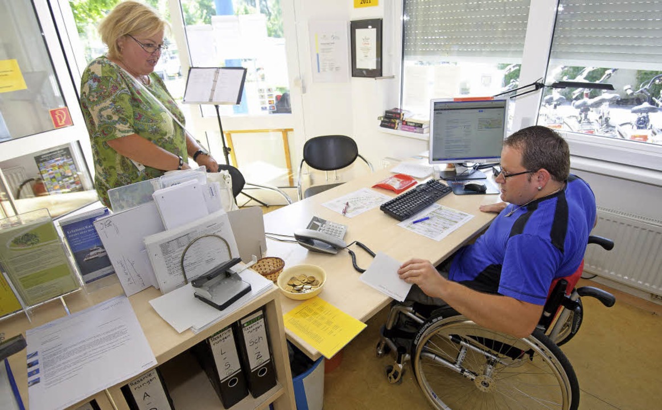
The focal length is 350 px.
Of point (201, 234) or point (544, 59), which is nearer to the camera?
point (201, 234)

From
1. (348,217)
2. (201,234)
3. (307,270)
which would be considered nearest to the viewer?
(201,234)

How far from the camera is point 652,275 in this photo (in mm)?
2023

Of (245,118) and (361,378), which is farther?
(245,118)

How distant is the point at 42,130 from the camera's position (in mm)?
2730

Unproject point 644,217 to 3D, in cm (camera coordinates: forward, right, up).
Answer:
(202, 181, -7)

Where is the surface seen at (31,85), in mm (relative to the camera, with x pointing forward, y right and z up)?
(2672, -2284, 910)

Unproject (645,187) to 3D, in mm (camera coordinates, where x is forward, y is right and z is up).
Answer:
(2020, 1815, 103)

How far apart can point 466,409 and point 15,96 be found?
11.6ft

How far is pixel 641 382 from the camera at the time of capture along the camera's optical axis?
1693mm

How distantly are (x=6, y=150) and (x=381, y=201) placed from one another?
2.64 metres

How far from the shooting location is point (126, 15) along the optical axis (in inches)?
59.6

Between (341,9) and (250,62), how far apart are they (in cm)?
97

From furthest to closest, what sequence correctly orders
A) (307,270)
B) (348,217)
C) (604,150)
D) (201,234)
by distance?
(604,150), (348,217), (307,270), (201,234)

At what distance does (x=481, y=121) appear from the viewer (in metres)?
2.01

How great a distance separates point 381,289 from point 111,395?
0.79 m

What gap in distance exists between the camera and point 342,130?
3334 millimetres

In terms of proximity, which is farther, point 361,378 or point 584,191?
point 361,378

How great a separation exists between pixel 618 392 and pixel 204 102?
3.07m

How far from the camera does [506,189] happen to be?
128 centimetres

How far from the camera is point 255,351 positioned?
3.45 ft

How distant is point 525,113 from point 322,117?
1.68 metres

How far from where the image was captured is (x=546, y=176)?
1.17 meters
